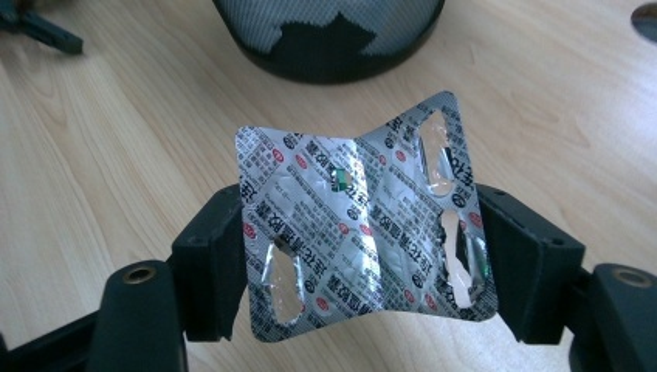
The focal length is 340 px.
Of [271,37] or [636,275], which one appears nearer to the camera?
[636,275]

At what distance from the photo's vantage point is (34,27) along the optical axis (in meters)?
0.277

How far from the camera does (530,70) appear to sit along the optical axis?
9.71 inches

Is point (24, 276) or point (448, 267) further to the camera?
point (24, 276)

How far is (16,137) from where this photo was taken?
27.2cm

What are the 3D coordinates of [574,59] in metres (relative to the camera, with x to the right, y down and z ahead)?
(0.182, -0.093, 0.247)

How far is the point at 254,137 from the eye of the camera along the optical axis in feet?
0.273

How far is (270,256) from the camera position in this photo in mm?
77

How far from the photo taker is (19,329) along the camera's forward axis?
20.7 centimetres

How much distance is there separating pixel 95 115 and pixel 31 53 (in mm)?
115

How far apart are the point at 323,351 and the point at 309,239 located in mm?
131

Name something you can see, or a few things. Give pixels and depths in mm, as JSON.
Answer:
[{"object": "counter", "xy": [116, 155], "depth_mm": 254}]

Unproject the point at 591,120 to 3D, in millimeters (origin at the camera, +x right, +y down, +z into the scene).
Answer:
(177, -44, 225)

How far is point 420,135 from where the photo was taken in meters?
0.086

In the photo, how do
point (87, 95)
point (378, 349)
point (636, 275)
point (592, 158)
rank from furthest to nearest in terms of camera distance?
point (87, 95), point (592, 158), point (378, 349), point (636, 275)

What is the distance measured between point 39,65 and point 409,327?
1.245 feet

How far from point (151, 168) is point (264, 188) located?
7.91 inches

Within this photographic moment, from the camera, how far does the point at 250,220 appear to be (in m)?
0.078
